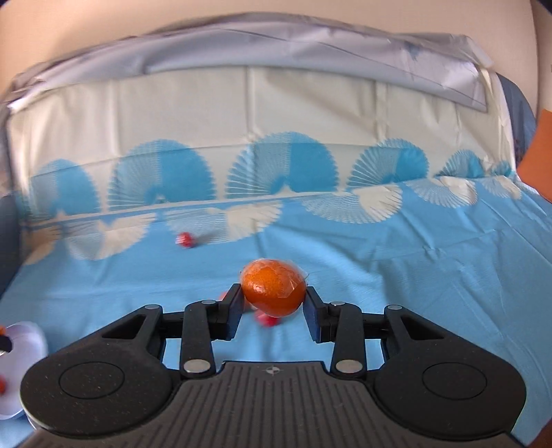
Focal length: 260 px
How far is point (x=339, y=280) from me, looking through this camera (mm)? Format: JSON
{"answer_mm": 386}

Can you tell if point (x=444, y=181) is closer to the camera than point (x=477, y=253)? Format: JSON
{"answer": false}

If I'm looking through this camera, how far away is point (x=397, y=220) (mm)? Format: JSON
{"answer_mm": 506}

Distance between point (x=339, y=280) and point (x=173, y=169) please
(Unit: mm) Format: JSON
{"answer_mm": 431}

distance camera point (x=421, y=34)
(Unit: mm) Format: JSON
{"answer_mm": 576}

